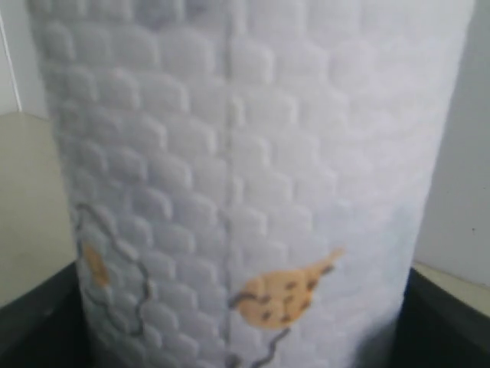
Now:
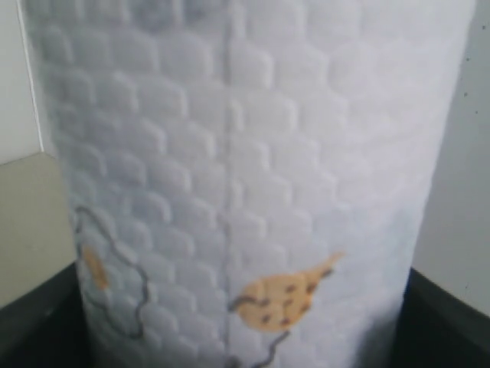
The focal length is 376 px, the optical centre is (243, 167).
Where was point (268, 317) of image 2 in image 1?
moved
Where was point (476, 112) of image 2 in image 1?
out of view
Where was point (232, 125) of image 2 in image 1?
moved
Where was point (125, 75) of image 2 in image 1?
moved
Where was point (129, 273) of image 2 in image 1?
moved
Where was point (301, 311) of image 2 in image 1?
moved
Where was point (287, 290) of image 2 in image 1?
moved
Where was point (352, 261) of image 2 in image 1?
moved
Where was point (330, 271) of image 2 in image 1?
moved
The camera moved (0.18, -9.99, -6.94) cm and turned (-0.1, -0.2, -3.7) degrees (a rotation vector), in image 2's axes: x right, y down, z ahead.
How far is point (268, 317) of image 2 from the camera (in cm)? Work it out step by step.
Same point in image 1: it moved, so can't triangulate
Estimated depth: about 6.2 cm
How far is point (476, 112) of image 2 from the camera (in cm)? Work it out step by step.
Same point in image 1: out of view, so can't triangulate
Estimated depth: about 27.2 cm
